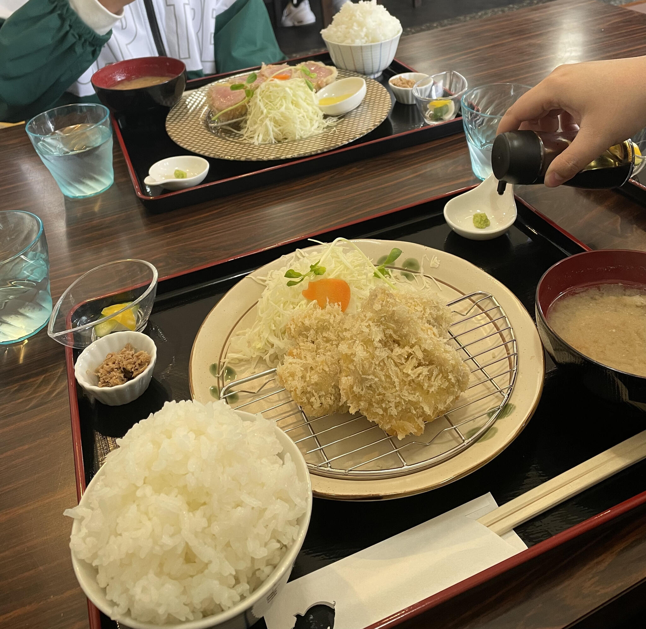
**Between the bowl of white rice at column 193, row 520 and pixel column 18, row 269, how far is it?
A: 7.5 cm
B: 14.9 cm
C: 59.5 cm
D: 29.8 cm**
D

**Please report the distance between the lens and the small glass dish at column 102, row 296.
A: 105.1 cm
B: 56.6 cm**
B

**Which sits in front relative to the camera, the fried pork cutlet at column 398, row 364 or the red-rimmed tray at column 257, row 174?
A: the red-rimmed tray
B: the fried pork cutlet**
B

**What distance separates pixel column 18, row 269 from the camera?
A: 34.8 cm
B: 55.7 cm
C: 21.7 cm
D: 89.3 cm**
B

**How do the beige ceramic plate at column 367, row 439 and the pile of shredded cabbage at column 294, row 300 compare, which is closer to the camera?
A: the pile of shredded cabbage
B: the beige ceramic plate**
B

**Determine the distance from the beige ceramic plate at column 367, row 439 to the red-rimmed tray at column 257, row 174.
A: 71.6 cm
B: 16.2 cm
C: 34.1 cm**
C

